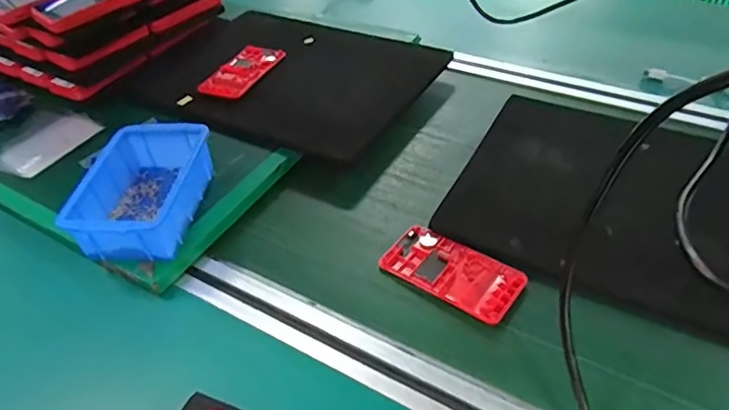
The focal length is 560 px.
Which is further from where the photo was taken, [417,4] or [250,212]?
[417,4]

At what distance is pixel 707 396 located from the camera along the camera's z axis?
0.406 m

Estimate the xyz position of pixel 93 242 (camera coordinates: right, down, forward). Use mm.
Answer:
(-238, 33, 495)

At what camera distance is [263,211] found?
58.0cm

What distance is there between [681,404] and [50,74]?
784 millimetres

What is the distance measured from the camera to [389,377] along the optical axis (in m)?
0.436

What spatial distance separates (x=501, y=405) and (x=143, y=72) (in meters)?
0.629

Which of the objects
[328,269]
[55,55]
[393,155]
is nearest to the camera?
[328,269]

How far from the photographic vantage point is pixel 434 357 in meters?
0.448

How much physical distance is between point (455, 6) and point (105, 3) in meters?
0.804

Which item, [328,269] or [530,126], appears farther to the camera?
[530,126]

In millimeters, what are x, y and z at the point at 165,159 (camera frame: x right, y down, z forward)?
(-213, -48, 601)

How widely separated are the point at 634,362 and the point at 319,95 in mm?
475

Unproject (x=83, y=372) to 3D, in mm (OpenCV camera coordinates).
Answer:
(-277, 165, 555)

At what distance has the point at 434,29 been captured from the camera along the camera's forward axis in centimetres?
125.9

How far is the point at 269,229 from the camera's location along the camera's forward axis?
0.562 metres

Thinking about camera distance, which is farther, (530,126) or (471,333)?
(530,126)

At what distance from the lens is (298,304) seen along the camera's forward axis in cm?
49.6

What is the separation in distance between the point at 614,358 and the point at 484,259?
13.2 centimetres

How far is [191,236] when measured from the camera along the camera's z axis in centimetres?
53.3

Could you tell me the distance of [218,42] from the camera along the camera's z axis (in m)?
0.790

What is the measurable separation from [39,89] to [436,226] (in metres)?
0.565

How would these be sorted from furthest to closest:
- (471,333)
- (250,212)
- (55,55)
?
1. (55,55)
2. (250,212)
3. (471,333)
